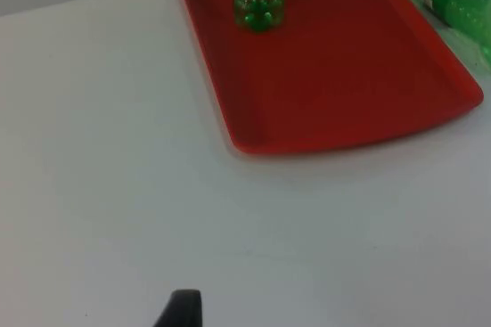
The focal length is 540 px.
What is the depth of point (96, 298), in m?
0.44
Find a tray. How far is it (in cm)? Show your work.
Position in the image: (329, 69)
Edges: (208, 70), (420, 13)
Size in pixels = √((420 − 208)² + (70 − 13)²) = 220 px
Actual size ≈ 25.9 cm
Distance = focal length × actual size / size in pixels = 540 × 25.9 / 220 = 63.6 cm
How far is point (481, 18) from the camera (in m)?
0.58
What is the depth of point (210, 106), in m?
0.58
